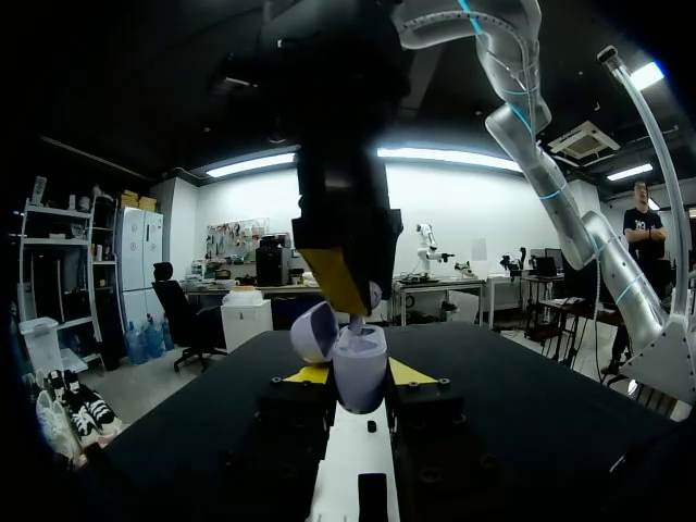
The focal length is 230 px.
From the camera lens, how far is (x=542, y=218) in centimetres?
311.4

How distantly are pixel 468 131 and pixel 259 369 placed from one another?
3.660 metres

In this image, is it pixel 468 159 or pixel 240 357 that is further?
pixel 468 159

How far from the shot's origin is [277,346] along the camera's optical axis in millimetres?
548

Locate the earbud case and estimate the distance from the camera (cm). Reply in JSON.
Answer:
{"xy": [361, 350], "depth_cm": 9.9}

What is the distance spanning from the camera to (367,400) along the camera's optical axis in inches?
3.90

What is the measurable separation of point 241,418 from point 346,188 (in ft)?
1.050

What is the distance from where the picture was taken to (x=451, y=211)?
122.38 inches

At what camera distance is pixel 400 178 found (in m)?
3.132

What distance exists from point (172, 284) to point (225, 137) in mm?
2574

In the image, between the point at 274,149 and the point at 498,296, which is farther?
the point at 498,296

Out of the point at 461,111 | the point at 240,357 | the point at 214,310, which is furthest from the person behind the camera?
the point at 461,111

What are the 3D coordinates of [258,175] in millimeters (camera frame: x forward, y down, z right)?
(3114, -1552, -1666)

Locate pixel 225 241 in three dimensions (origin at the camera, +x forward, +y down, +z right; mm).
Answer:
(3075, -496, -2141)

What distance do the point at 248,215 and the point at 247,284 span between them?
3.430 feet

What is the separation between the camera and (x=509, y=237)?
10.175ft

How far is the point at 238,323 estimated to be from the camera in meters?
1.956

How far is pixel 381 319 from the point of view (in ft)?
10.280
